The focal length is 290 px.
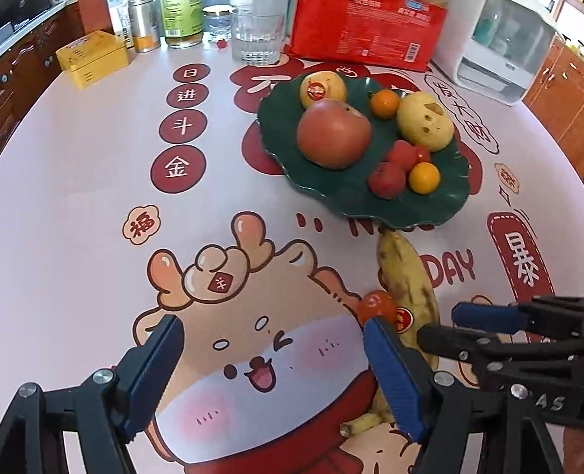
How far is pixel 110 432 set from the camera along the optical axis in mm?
45

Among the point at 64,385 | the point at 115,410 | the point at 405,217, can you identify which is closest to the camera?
the point at 115,410

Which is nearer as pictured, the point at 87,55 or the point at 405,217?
the point at 405,217

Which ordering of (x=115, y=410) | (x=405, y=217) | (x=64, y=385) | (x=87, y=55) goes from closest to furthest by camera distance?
(x=115, y=410) → (x=64, y=385) → (x=405, y=217) → (x=87, y=55)

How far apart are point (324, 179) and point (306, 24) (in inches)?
10.97

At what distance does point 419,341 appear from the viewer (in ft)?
0.52

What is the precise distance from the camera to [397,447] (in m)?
0.16

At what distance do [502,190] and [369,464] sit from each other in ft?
1.19

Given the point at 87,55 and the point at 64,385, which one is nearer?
the point at 64,385

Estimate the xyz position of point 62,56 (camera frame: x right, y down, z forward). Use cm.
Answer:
(-39.6, -32.9, 30.9)

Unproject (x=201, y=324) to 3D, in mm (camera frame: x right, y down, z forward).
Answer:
(-62, 61, 186)

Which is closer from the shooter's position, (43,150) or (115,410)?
(115,410)

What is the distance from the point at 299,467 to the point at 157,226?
214mm

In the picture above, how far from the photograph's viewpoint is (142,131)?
27.7cm

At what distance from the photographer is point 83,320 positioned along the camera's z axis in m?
0.17

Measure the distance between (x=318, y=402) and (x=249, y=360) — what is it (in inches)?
2.19

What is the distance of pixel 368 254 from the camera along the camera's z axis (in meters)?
0.23

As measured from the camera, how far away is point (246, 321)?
0.630 ft

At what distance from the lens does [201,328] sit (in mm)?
185

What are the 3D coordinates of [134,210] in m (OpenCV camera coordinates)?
(-0.138, -0.024, 0.225)

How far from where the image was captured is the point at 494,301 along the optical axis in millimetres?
226

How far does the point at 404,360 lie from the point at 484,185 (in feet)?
1.09

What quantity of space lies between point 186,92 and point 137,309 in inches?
11.00
